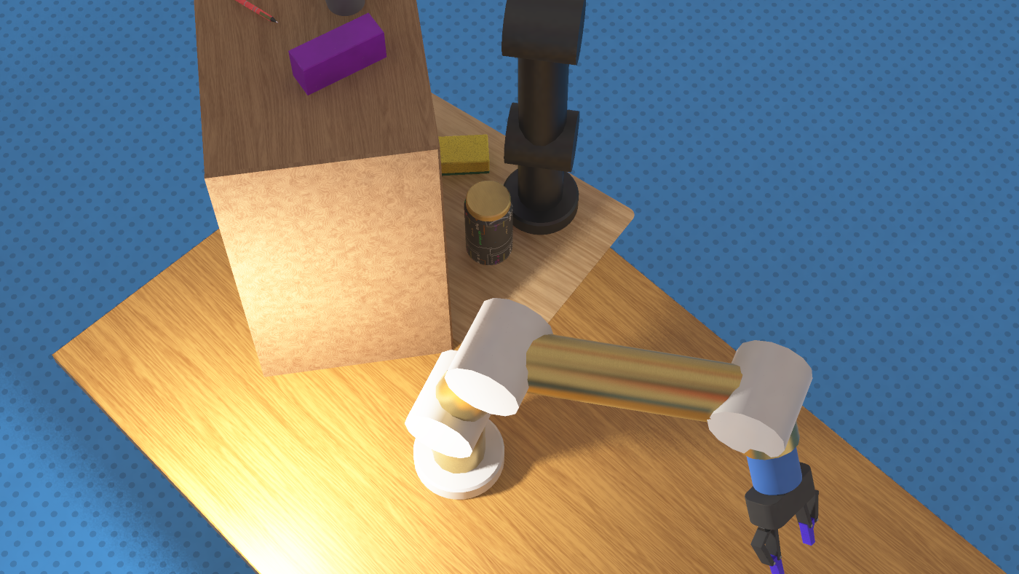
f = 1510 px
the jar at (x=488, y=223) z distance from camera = 2.45m
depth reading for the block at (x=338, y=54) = 2.01m
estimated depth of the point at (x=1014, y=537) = 3.02m
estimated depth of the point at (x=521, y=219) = 2.57m
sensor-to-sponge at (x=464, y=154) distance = 2.63m
